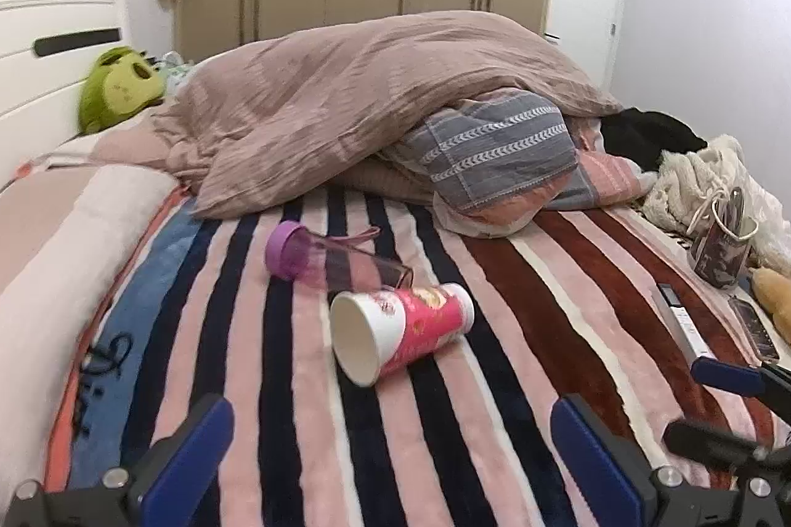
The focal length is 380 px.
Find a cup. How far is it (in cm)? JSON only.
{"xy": [402, 330], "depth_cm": 30.8}
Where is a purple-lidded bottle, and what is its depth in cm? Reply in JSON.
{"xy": [327, 258], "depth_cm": 42.4}
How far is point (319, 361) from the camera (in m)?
0.351
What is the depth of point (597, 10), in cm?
210.3
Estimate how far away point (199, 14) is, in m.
1.443
